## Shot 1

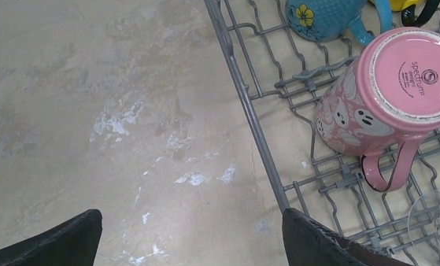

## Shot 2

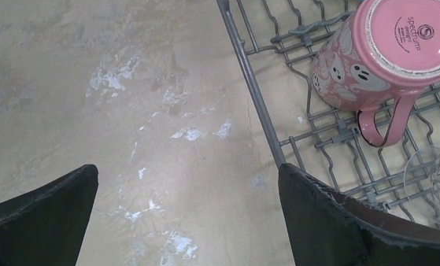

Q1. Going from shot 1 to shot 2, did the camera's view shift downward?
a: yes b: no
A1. a

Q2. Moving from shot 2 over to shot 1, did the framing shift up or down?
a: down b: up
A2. b

